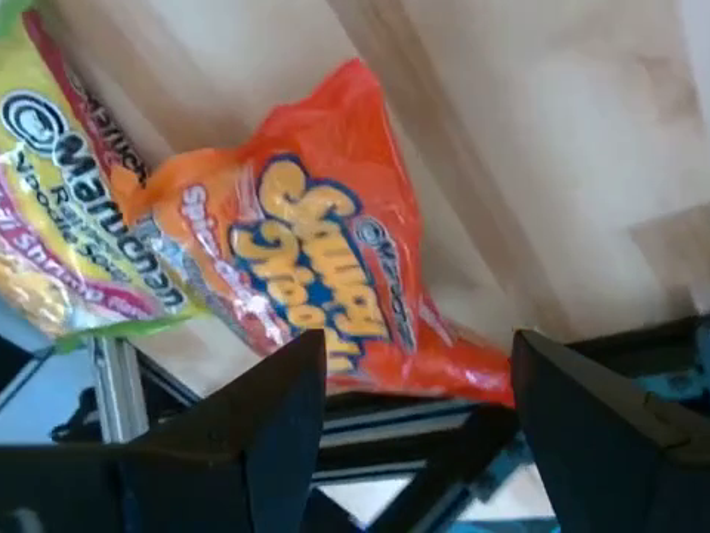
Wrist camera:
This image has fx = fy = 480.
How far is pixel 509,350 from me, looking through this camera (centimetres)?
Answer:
24.9 centimetres
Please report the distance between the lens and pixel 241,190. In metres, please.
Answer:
0.161 metres
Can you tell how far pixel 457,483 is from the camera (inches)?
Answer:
8.6 inches
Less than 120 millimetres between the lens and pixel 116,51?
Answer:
no
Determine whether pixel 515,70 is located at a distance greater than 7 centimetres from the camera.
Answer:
yes
